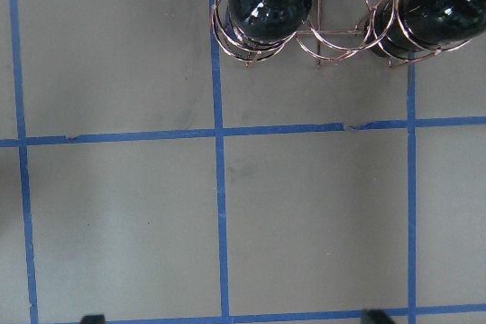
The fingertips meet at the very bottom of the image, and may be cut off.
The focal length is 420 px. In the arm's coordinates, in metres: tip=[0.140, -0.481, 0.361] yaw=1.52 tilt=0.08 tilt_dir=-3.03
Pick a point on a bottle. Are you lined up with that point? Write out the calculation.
Bottle: pixel (254, 4)
Where the gripper would land: (214, 208)
Gap right in the picture ≈ 0.032 m
Gap up in the picture ≈ 0.183 m
Picture right, in the arm's axes = (cos(yaw), sin(yaw)) = (cos(1.52), sin(1.52)) = (0.051, 0.999)
Picture up, in the arm's axes = (-sin(yaw), cos(yaw)) = (-0.999, 0.051)
Move = gap right · picture right + gap up · picture up = 0.032 · (0.051, 0.999) + 0.183 · (-0.999, 0.051) = (-0.181, 0.041) m
Target = tip + move = (0.140, -0.481) + (-0.181, 0.041) = (-0.041, -0.440) m
Distance to move = √((-0.181)² + 0.041²) = 0.186 m
Lined up (within 0.02 m)? 0.186 ≥ 0.02, so no
